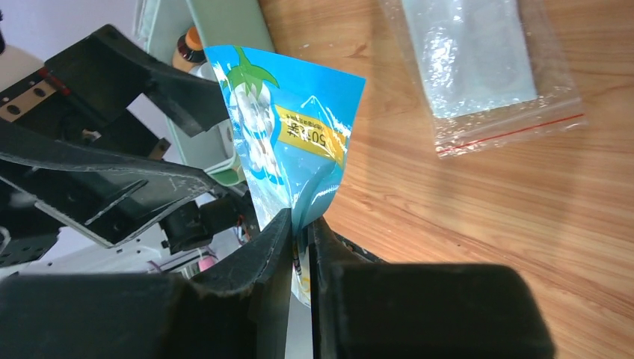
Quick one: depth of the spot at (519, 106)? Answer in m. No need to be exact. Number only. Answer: 0.19
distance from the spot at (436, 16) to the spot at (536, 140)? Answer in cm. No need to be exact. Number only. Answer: 10
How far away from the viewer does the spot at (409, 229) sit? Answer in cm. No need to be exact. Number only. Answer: 29
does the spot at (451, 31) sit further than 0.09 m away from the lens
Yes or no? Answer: yes
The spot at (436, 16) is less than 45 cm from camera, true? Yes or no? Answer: yes
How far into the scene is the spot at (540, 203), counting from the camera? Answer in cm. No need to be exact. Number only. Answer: 19
